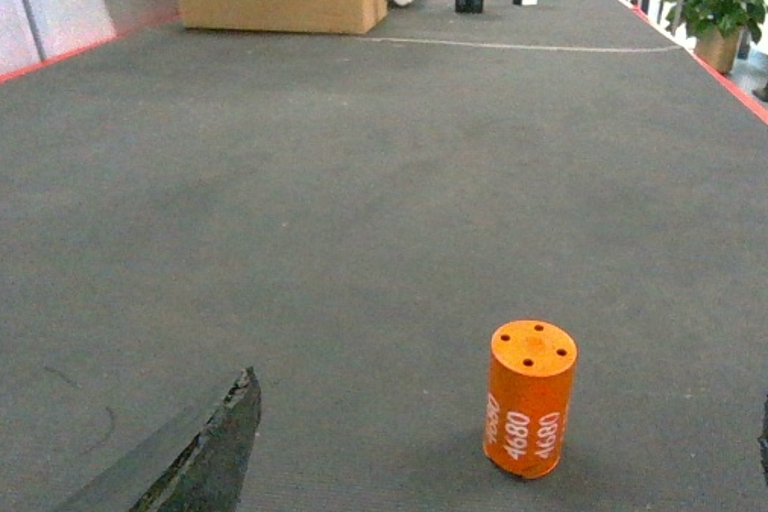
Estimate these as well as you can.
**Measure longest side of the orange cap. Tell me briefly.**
close to 8.9 cm

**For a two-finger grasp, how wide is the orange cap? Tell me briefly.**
Around 4.2 cm, I'd say.

